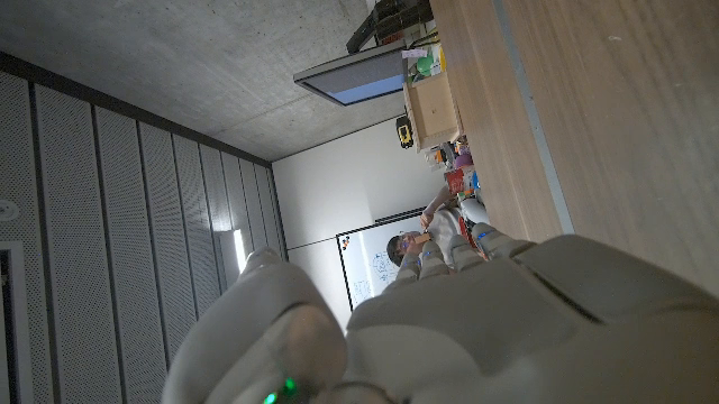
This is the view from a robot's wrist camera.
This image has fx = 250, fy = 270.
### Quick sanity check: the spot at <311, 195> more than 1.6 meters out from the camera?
yes

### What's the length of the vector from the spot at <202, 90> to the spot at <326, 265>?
1.57 meters

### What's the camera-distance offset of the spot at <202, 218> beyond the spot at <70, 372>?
0.72 meters

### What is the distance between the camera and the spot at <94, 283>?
1.10 meters

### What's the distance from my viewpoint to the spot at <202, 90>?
1.45 meters

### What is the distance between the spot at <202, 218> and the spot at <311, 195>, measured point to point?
0.98 meters

